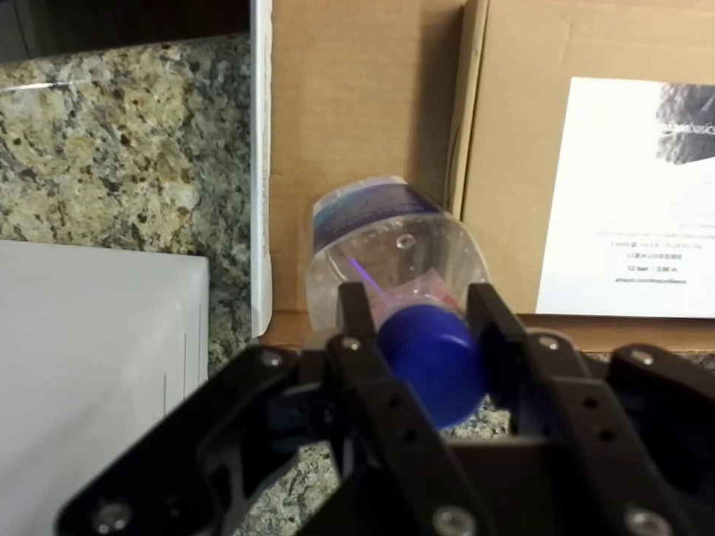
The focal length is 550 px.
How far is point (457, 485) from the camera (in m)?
0.07
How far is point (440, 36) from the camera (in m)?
0.29
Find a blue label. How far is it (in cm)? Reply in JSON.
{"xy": [380, 202], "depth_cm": 21.6}
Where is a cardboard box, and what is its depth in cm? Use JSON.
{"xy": [558, 56], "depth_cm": 27.0}
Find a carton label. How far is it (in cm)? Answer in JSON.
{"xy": [674, 147], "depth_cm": 28.6}
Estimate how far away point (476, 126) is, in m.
0.28
